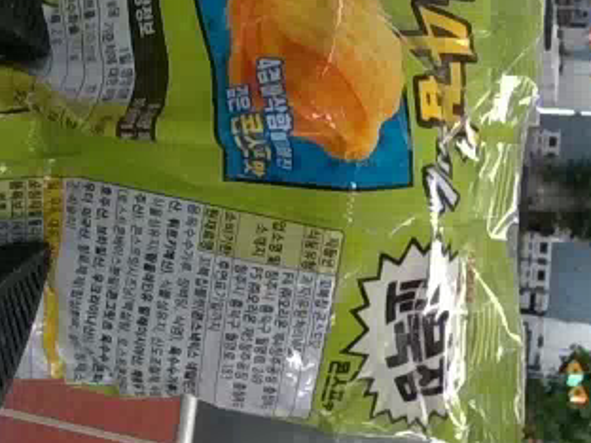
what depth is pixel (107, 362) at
Its depth is about 14.9 cm.
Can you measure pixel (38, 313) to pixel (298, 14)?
The distance is about 7.8 cm.
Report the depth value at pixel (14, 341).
14.6 cm or so.
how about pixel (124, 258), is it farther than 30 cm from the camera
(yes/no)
No
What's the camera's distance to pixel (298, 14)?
The camera is 13.6 cm from pixel (298, 14).
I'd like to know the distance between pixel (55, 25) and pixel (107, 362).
approx 6.7 cm
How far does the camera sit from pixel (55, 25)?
Around 14.6 cm.
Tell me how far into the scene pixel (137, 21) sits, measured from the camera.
14.3 cm, roughly.
